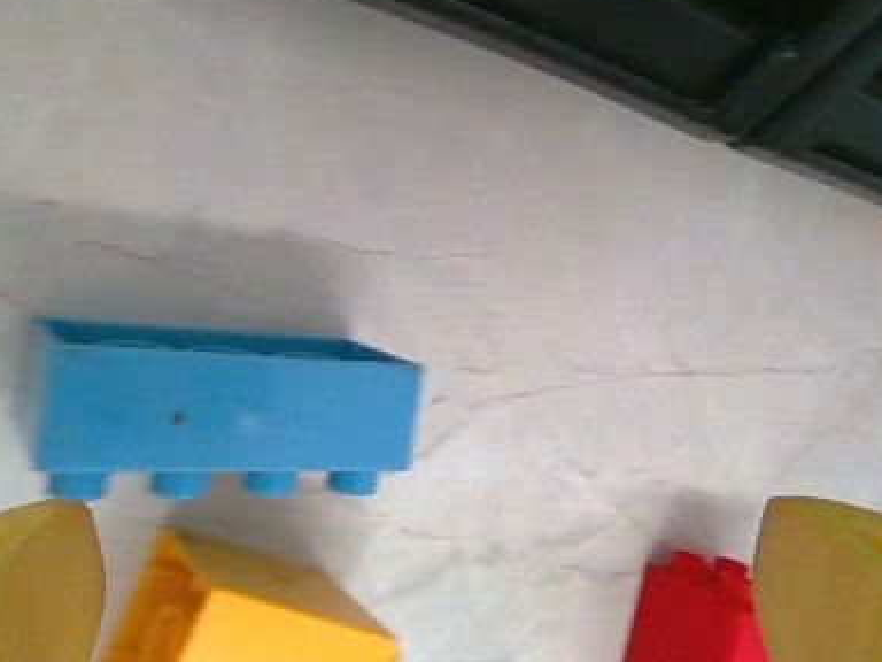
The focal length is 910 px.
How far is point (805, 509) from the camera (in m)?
0.083
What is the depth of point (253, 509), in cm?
17.9
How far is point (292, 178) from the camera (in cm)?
18.2
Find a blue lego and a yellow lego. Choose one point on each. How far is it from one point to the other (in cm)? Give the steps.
Blue lego: pixel (180, 405), depth ≈ 14.0 cm
Yellow lego: pixel (240, 653), depth ≈ 14.5 cm
Gap across the image ≈ 4.2 cm
Depth gap = 14.5 − 14.0 = 0.5 cm
Distance = √(gap across the image² + depth gap²) = √(4.2² + 0.5²) = 4.2 cm
